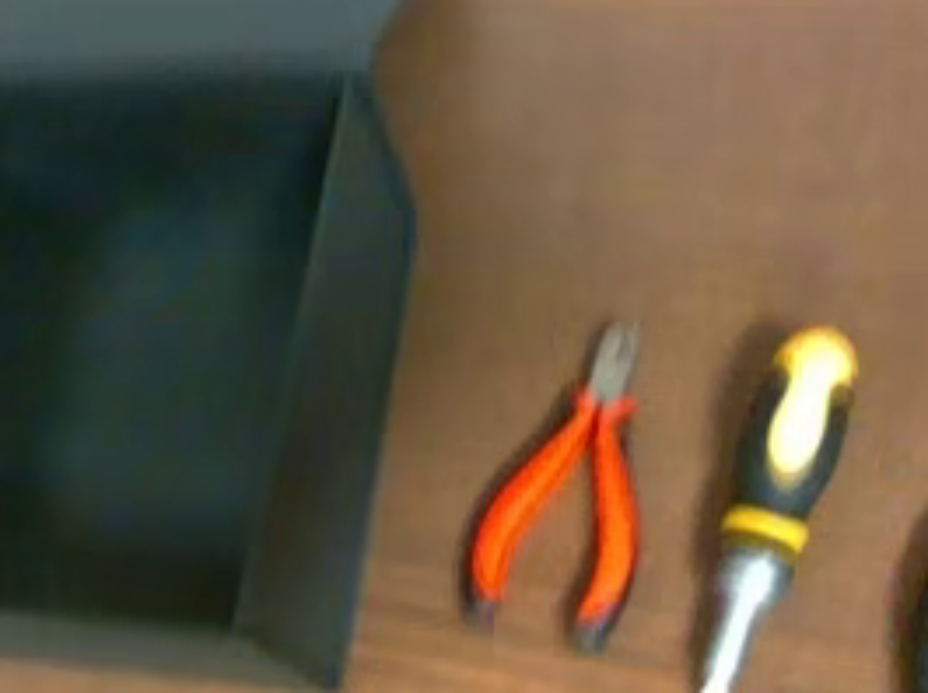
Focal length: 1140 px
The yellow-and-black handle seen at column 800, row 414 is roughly 2.8cm across.
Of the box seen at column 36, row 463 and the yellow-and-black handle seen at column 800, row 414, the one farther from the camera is the box.
